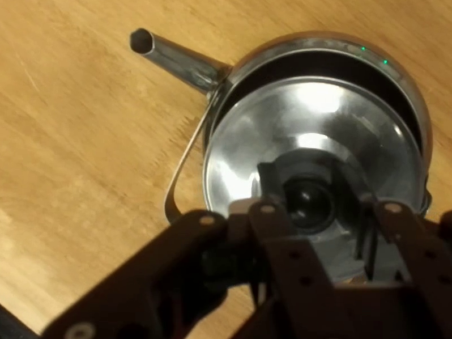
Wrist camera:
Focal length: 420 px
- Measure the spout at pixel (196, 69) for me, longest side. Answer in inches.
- 1.9 inches.
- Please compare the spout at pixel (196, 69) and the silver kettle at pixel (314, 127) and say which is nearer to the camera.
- The silver kettle.
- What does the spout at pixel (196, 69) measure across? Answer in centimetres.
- 1.4 centimetres.
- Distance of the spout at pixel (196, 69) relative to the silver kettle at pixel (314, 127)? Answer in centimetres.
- 6.9 centimetres.
